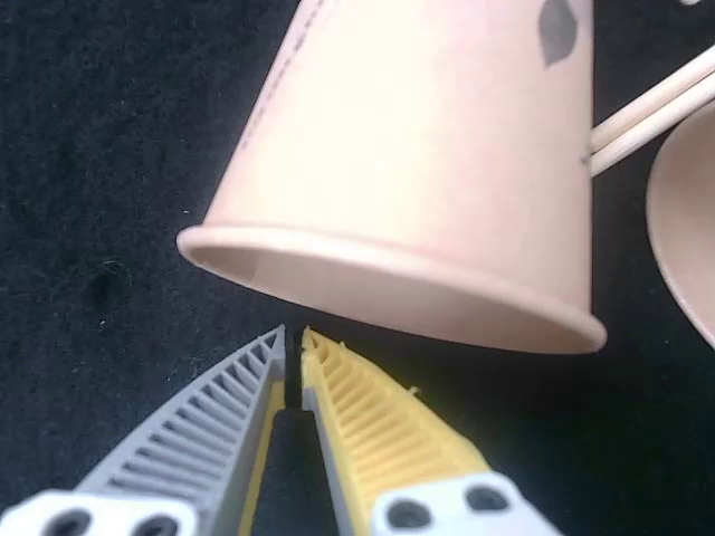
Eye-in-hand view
**Question:** Estimate the true distance between the spot at (75, 255) and the spot at (649, 295). [centimetres] Answer in a sentence.
**Answer:** It comes to 15.7 centimeters.

**Question:** Determine whether the spot at (75, 255) is located at a distance greater than 20 centimeters from the camera.
**Answer:** Nope

**Question:** How much farther from the viewer is the spot at (29, 218) than the spot at (201, 474), in centimetres? Answer in a sentence.
**Answer:** The spot at (29, 218) sits 6.1 centimeters further back.

**Question:** Find the depth of the spot at (227, 132). [centimetres] Answer in a sentence.
**Answer:** The spot at (227, 132) sits about 14.3 centimeters away.

**Question:** Tell me which of the spot at (45, 242) and the spot at (488, 487) is more distant from the lens. Answer in a sentence.
**Answer:** It would be the spot at (45, 242).

**Question:** Tell me the distance from the viewpoint to the spot at (649, 295). [centimetres] Tell me briefly.
**Answer:** 13.4 centimeters.

